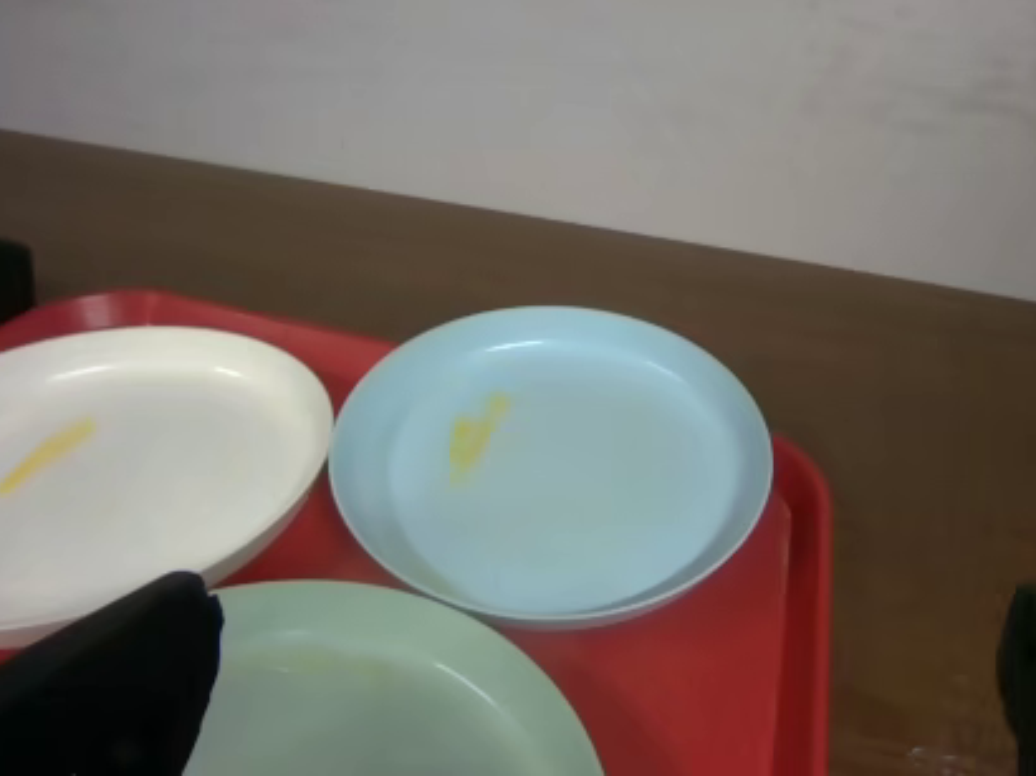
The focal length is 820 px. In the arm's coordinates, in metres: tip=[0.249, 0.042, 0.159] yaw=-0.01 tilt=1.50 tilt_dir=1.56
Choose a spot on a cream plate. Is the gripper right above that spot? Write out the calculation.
Cream plate: pixel (44, 473)
Where the gripper would land: below the image
Offset right in the image: about -0.221 m
Offset up in the image: about 0.196 m
Image right, in the arm's axes = (cos(yaw), sin(yaw)) = (cos(-0.01), sin(-0.01)) = (1.000, -0.010)
Image up, in the arm's axes = (-sin(yaw), cos(yaw)) = (0.010, 1.000)
Move = offset right * image right + offset up * image up = -0.221 * (1.000, -0.010) + 0.196 * (0.010, 1.000) = (-0.219, 0.198) m
New position = tip + move = (0.249, 0.042) + (-0.219, 0.198) = (0.030, 0.240) m
Length of the move = sqrt((-0.219)^2 + 0.198^2) = 0.295 m
Lined up (within 0.02 m)? 0.295 >= 0.02, so no
